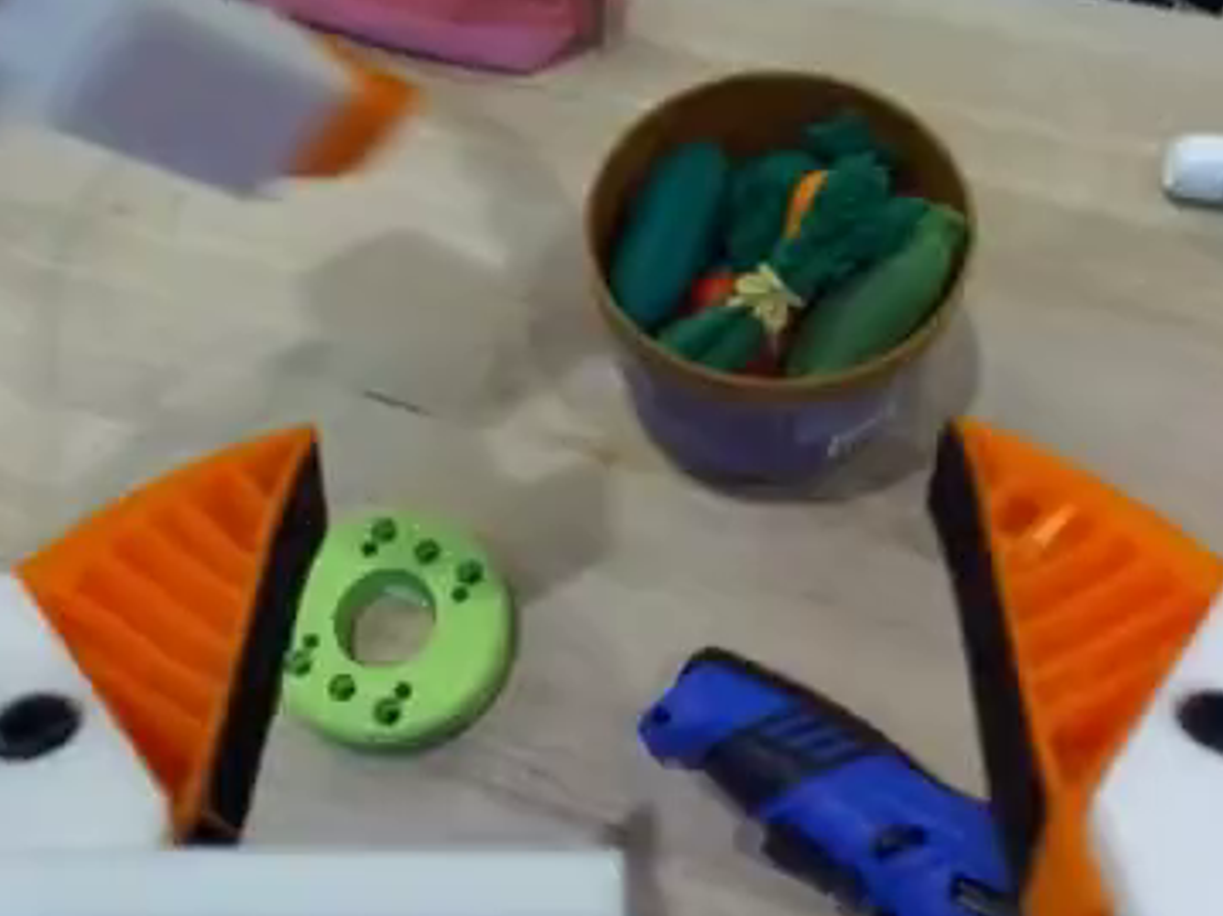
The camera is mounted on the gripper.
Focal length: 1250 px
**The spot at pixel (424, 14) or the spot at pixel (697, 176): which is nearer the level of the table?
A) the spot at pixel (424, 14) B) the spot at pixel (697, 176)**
A)

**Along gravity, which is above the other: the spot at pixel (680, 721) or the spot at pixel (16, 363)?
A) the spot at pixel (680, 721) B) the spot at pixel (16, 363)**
A)

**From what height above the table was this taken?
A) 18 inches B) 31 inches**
A)

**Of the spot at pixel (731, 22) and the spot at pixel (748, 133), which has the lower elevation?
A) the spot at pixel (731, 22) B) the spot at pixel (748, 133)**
A)

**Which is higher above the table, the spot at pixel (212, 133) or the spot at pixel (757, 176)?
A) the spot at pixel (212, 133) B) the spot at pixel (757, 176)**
A)

